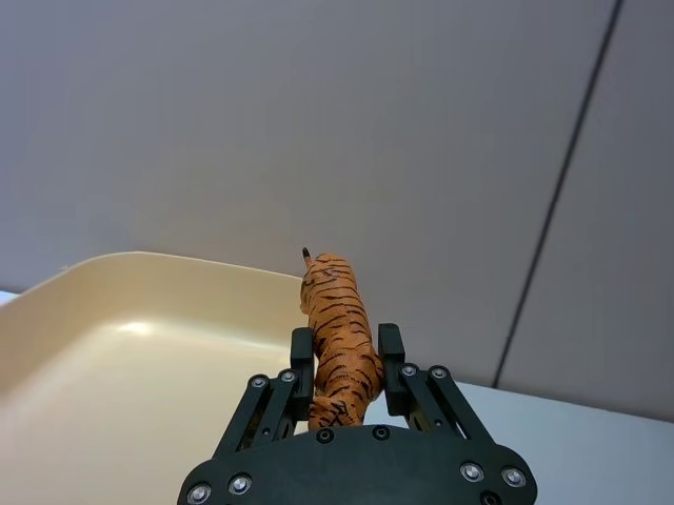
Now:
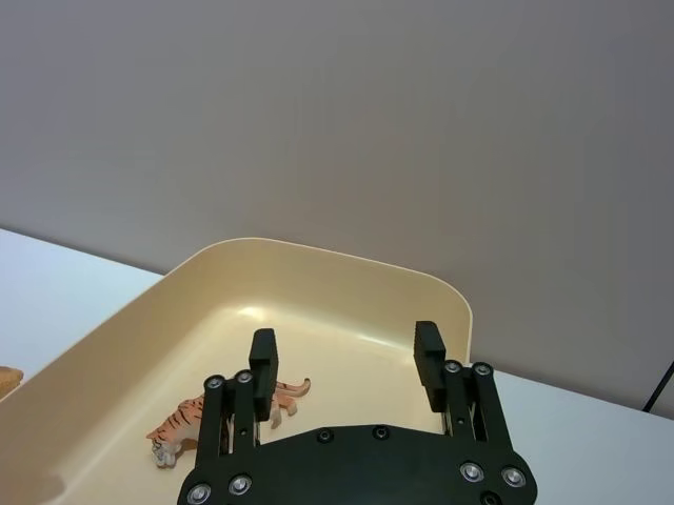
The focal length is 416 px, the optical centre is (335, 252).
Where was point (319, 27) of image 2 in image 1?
[199, 57]
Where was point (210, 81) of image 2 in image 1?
[96, 99]
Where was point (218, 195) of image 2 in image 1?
[104, 210]
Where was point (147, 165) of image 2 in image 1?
[27, 180]
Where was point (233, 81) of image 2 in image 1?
[119, 100]
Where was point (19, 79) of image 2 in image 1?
out of view
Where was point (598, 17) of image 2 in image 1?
[412, 64]
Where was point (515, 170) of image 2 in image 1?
[367, 182]
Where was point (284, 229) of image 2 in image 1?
[171, 242]
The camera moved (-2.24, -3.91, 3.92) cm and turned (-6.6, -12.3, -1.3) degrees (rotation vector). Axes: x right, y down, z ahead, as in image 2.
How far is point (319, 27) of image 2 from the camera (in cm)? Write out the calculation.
Same point in image 1: (199, 57)
Lens distortion: small
Without the rotation = (199, 57) rotated by (6.6, 12.3, 1.3) degrees = (292, 3)
Disparity in x = 292 - 319 = -27 px
Pixels from centre = 292 - 335 = -43 px
Depth = (focal length × move right - pixels from centre × move ahead) / disparity = (416 × (-2.24) - (-43) × 3.92) / (-27) = (-931.84 - (-168.56)) / (-27) = -763.28 / (-27) = 28.3 cm
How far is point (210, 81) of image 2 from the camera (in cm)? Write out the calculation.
Same point in image 1: (96, 99)
Lens distortion: small
Without the rotation = (96, 99) rotated by (6.6, 12.3, 1.3) degrees = (199, 55)
Disparity in y = 55 - 81 = -26 px
Pixels from centre = 55 - 252 = -197 px
Depth = (focal length × move down - pixels from centre × move ahead) / disparity = (416 × (-3.91) - (-197) × 3.92) / (-26) = (-1626.56 - (-772.24)) / (-26) = -854.32 / (-26) = 32.9 cm
